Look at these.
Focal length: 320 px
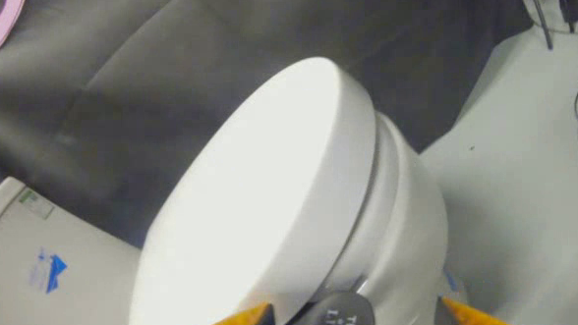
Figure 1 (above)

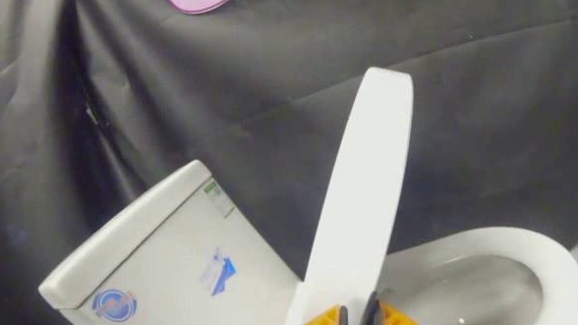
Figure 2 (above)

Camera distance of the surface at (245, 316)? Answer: 17.1 inches.
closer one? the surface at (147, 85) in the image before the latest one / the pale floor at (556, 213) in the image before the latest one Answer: The pale floor at (556, 213) in the image before the latest one.
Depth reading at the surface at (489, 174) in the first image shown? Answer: 22.9 inches.
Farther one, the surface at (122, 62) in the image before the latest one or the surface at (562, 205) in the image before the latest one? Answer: The surface at (122, 62) in the image before the latest one.
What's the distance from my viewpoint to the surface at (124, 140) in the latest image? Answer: 31.0 inches.
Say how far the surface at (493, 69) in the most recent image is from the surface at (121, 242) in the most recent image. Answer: 29.4 inches.
